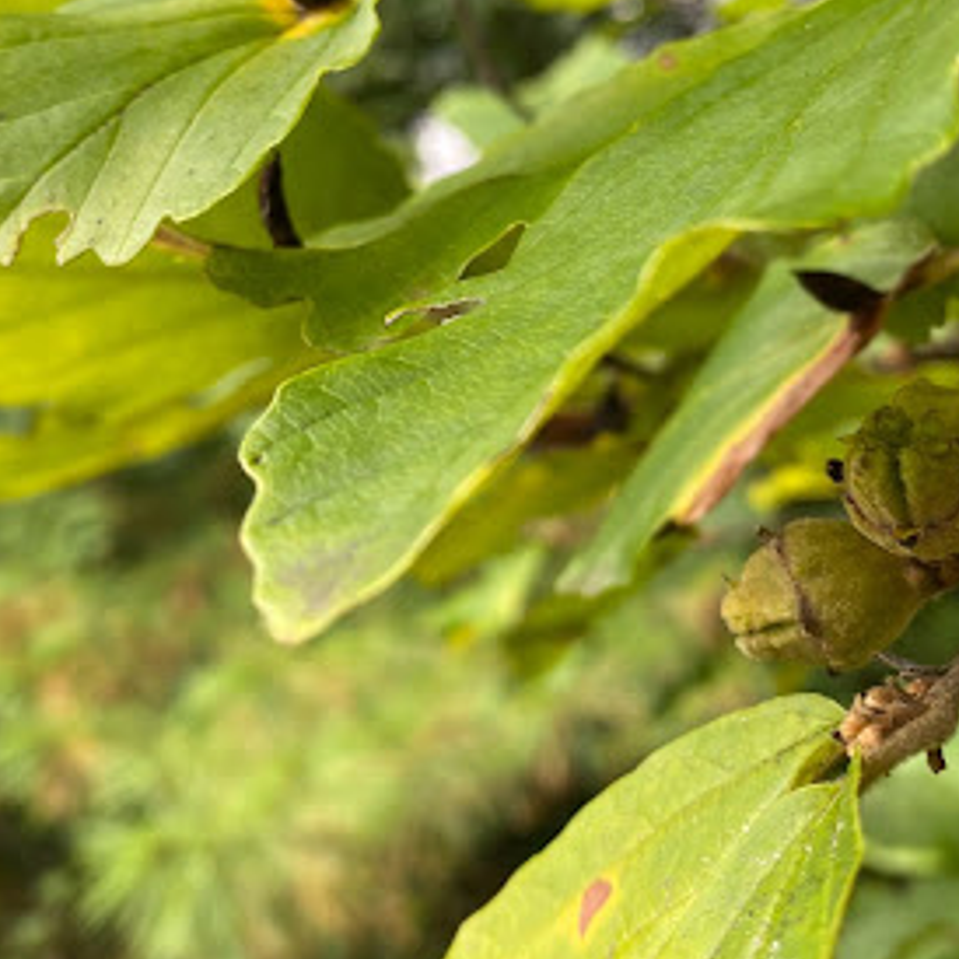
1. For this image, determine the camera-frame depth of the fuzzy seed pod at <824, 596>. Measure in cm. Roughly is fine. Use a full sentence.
The distance from the camera to the fuzzy seed pod at <824, 596> is 14 cm.
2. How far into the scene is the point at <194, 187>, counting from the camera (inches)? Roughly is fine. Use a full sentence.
From where the picture was taken, the point at <194, 187> is about 5 in away.
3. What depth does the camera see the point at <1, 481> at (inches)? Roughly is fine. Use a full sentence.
The point at <1, 481> appears at a camera distance of 8 in.
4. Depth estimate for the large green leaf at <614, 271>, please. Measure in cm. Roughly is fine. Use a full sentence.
Measured from the camera, the large green leaf at <614, 271> is 12 cm away.
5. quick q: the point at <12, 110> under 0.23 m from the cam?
yes
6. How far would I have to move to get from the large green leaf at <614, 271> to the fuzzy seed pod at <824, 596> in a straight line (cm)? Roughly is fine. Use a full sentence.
As the crow flies, the large green leaf at <614, 271> to the fuzzy seed pod at <824, 596> is 3 cm.
